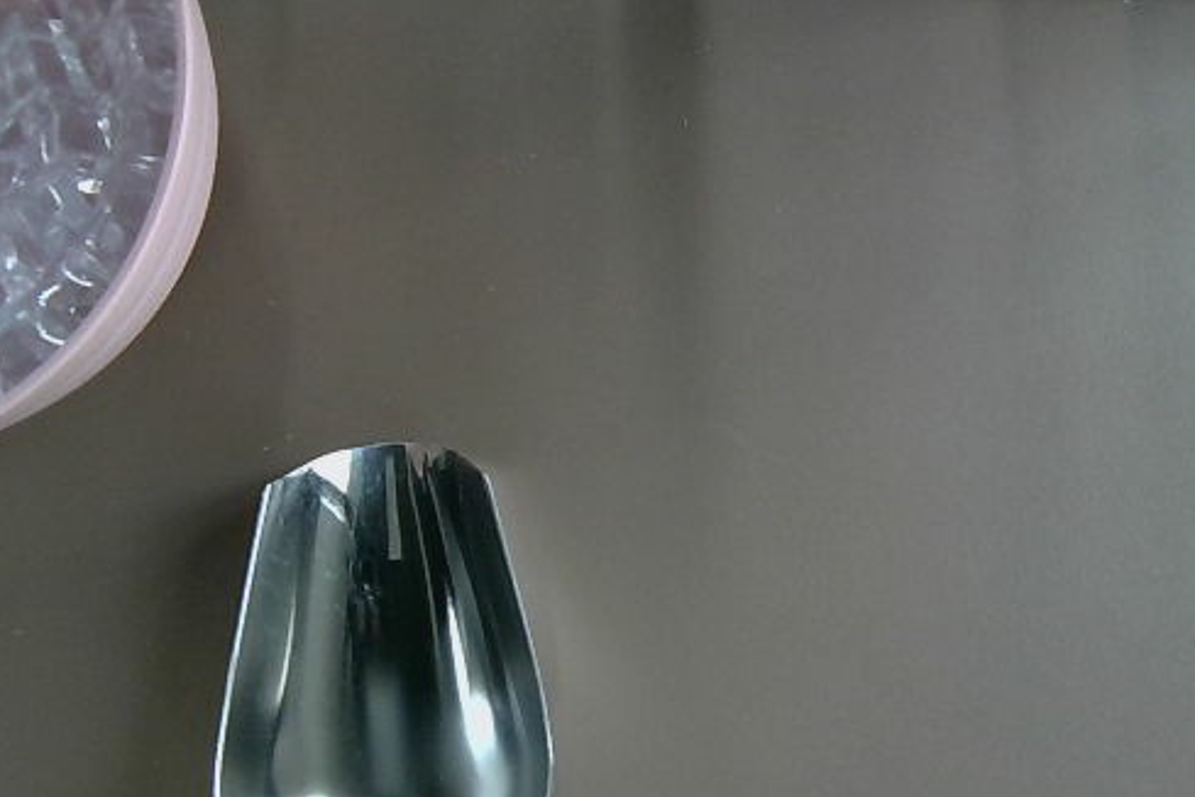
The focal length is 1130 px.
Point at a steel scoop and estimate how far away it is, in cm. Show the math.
Position in the image: (384, 717)
Edges: (218, 738), (551, 738)
Size in the image = 551 - 218 = 333 px
True size: about 9.6 cm
Depth = focal length * true size / size in the image = 1130 * 9.6 / 333 = 32.6 cm
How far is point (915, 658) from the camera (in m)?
0.357
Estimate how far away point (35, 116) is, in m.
0.316
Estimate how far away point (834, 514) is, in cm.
35.9
